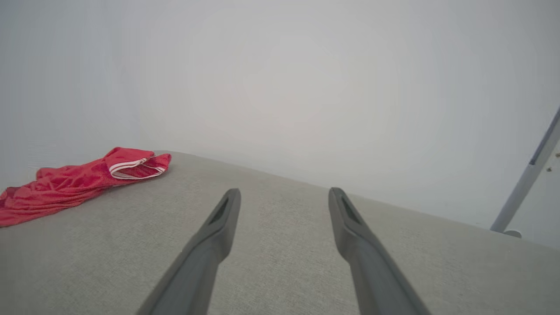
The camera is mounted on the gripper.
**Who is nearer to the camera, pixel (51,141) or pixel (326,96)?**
pixel (326,96)

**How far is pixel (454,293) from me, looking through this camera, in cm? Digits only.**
25.8

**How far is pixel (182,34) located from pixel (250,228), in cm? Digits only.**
68.7

